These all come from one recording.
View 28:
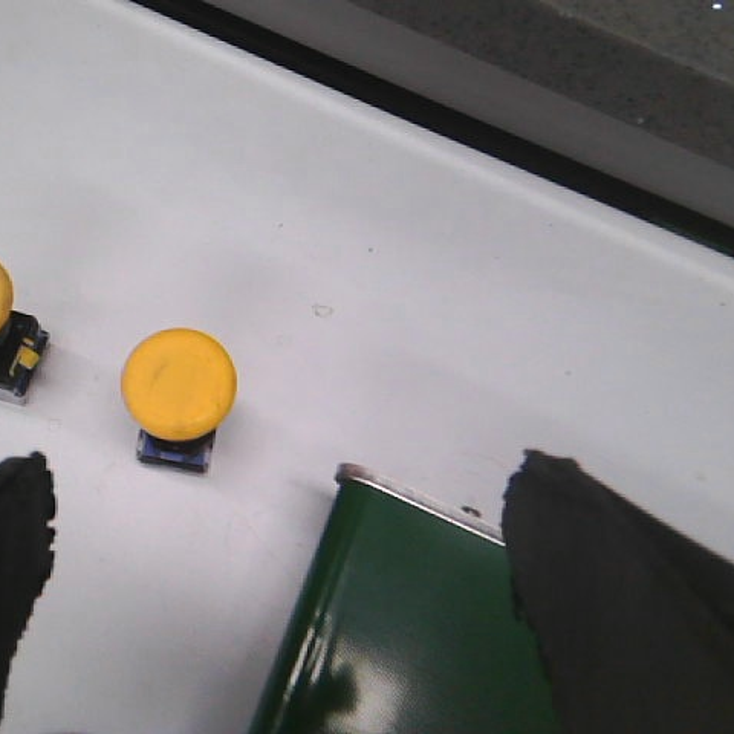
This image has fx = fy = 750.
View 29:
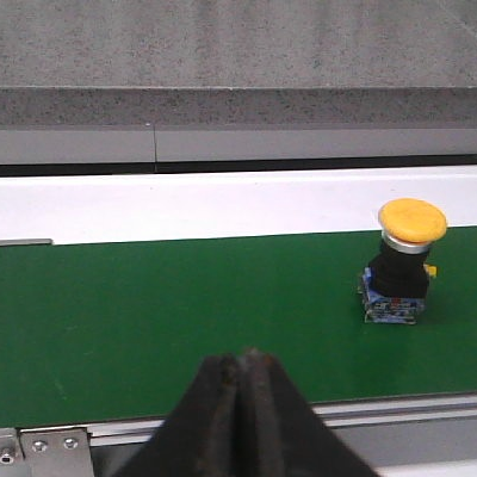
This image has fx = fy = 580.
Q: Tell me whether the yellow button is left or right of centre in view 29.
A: Right.
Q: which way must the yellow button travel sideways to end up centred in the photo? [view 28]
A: Right.
